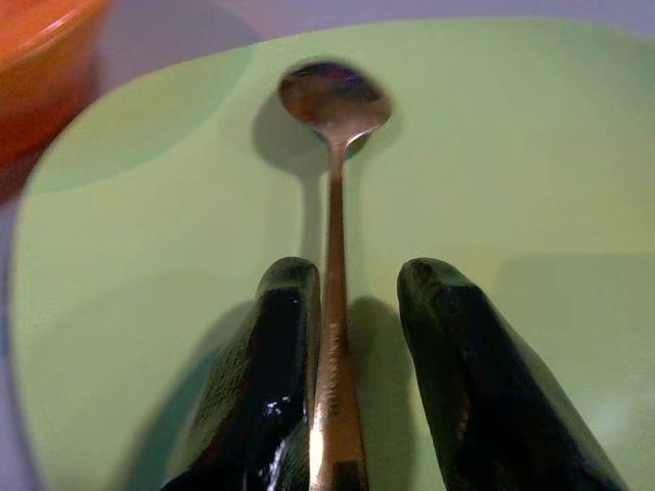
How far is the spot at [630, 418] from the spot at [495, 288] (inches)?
1.6 in.
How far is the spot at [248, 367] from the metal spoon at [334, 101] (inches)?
4.1 in.
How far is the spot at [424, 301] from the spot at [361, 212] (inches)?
2.0 in.
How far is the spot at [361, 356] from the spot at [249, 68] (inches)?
4.7 in.
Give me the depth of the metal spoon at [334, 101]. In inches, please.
5.6 in.
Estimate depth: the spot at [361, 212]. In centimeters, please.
12.7 cm.
